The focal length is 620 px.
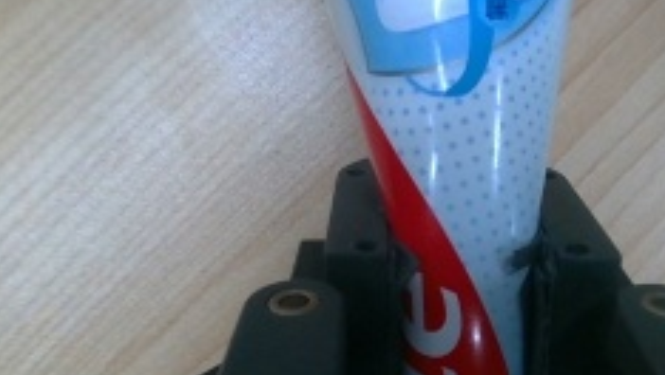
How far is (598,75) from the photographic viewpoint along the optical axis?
0.148 metres

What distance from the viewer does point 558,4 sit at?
7.8 centimetres

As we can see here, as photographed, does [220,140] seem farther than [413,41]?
Yes

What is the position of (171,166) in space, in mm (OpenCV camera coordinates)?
(-37, -5, 150)

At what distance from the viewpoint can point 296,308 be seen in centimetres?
7.9

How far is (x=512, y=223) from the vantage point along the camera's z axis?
83 millimetres

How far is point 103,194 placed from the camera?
0.494 feet

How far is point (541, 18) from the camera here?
0.077 metres

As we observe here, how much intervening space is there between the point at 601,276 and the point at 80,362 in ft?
0.409

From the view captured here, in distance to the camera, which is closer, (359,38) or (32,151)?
(359,38)

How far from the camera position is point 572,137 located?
14.9 centimetres

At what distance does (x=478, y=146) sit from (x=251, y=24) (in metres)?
0.084

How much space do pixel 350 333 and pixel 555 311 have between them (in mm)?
28

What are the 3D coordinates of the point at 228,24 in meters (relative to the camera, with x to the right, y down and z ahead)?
(-0.023, -0.038, 0.148)

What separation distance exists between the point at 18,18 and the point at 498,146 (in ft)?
0.391

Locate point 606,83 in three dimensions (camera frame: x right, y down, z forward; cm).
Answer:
(6.8, -2.6, 14.8)

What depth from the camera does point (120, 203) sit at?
151 mm

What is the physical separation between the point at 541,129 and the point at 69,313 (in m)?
0.120

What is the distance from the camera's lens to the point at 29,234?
0.151 meters

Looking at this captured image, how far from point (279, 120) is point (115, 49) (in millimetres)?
40

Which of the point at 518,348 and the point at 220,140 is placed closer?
the point at 518,348
